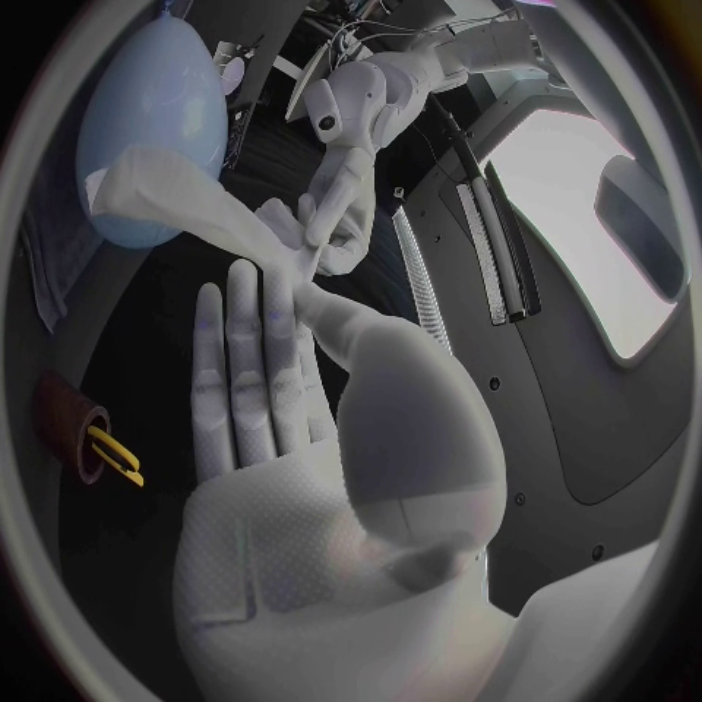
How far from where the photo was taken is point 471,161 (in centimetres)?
41.2

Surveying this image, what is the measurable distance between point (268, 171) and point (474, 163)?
4.656 ft

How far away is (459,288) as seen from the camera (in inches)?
63.33

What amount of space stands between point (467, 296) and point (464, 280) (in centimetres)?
14.1

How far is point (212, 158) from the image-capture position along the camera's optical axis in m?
0.130

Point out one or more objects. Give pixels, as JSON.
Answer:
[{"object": "balloon", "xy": [146, 89]}, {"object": "grey cloth", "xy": [53, 247]}, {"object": "scissors", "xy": [116, 454]}, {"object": "dark red holder", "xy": [66, 419]}, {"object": "sheet face mask", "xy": [190, 206]}]

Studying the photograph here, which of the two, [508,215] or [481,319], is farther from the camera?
[481,319]

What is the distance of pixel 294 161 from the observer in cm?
145.9

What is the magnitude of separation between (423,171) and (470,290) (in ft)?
5.785

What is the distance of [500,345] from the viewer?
1.195 meters

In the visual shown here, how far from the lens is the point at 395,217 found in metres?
2.695

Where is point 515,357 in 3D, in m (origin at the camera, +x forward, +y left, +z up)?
(1.070, -1.193, -0.042)

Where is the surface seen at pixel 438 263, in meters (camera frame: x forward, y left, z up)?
(1.880, -0.986, 0.737)

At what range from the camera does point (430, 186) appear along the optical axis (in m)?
2.092

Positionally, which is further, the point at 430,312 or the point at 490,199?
the point at 430,312

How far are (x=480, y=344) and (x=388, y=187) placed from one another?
2.281m

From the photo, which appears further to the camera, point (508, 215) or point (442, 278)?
point (442, 278)

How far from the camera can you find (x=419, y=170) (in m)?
2.234
